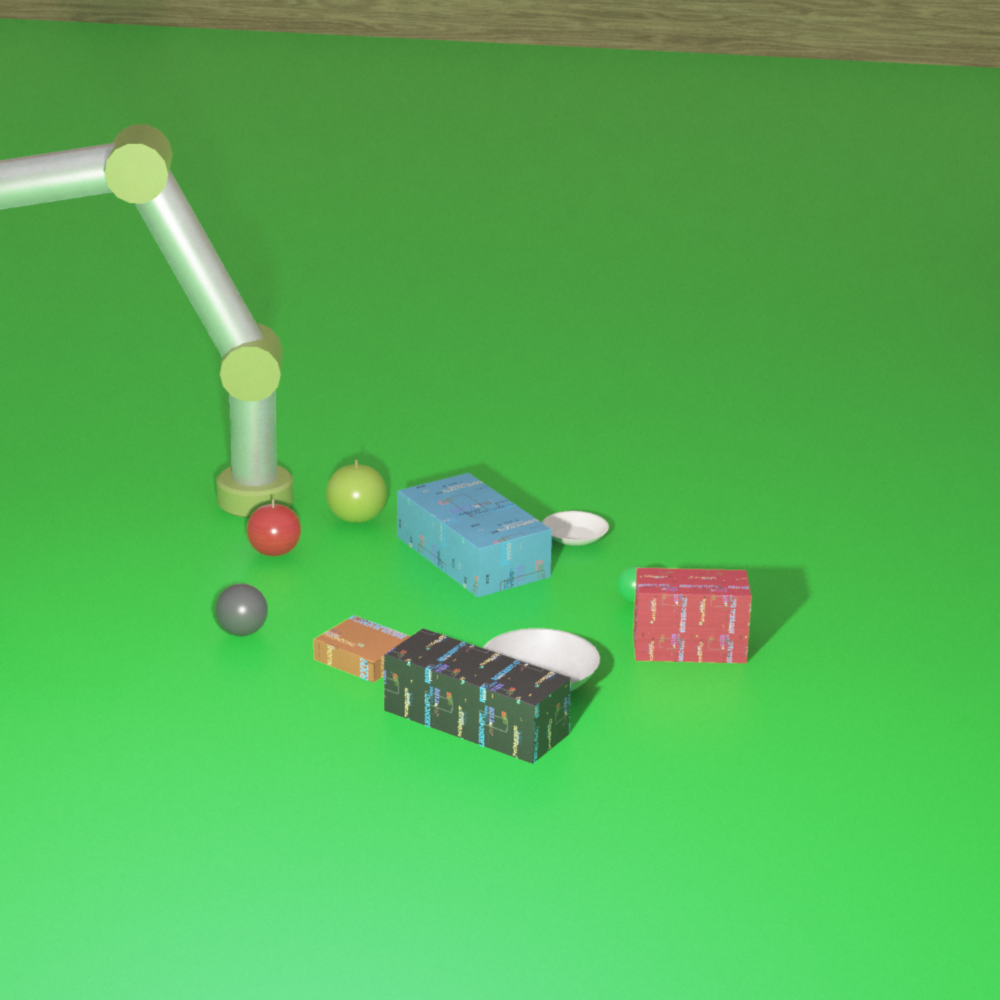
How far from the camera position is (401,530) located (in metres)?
2.741

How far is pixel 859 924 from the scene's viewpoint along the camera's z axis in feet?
6.815

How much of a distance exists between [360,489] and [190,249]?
1.117 feet

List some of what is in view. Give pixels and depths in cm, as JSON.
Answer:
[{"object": "bowl", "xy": [576, 527], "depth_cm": 277.8}]

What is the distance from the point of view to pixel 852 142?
4238 mm

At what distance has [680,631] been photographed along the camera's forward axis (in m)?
2.482

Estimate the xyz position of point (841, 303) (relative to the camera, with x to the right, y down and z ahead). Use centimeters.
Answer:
(50.7, -29.1, 349.0)

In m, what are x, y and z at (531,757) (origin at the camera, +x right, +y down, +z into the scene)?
(0.031, 0.252, 2.304)

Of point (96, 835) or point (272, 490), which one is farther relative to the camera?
point (272, 490)

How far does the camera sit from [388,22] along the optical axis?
15.868ft

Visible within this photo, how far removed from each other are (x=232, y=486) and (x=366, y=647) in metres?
0.411

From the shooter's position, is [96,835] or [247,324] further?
[247,324]

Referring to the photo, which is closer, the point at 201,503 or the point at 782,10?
the point at 201,503

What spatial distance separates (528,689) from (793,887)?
1.115 ft

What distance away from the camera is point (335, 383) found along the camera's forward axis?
3.172 m

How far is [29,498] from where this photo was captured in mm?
2829

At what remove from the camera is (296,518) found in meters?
2.691

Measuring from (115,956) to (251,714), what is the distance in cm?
41.5
